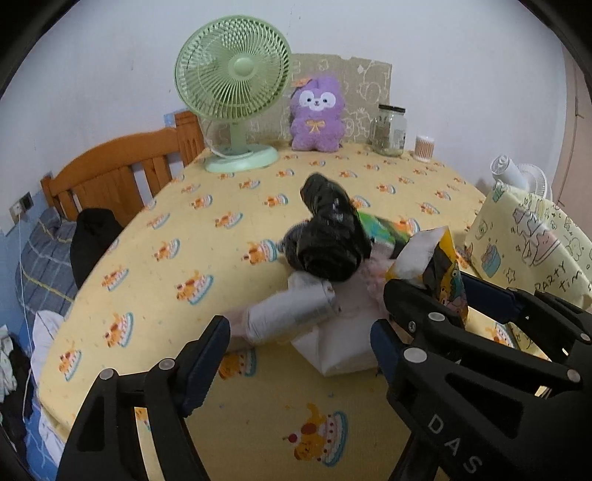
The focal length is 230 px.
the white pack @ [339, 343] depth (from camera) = 13.2cm.
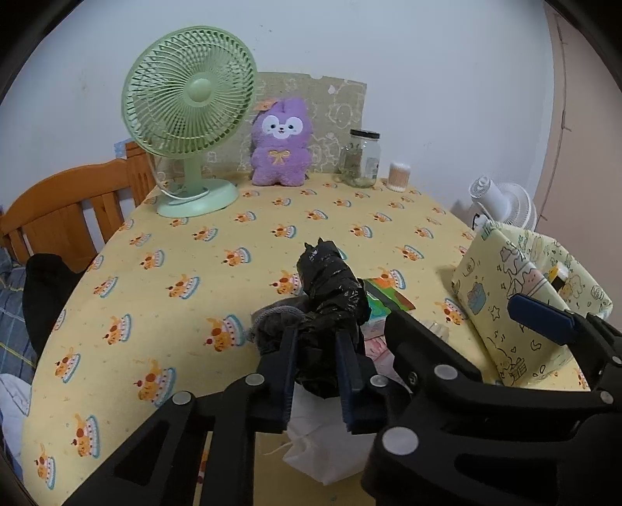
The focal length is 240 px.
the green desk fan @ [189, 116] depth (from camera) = 24.6cm.
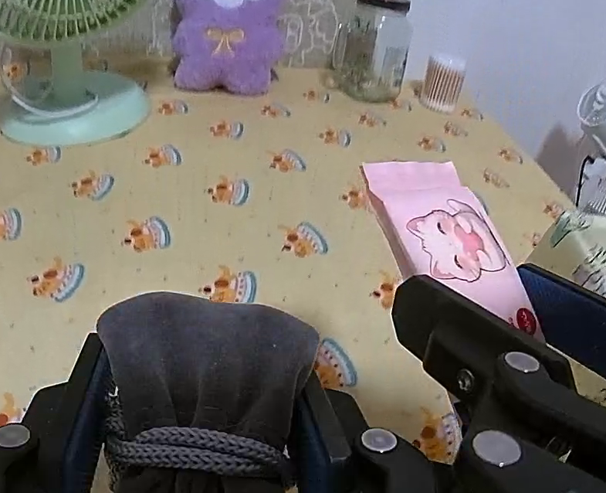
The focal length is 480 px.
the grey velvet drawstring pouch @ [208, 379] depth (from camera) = 9.0cm.
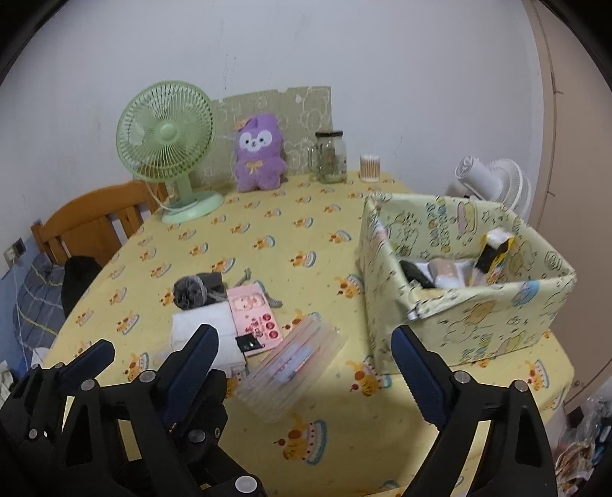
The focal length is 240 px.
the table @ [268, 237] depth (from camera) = 38.6cm.
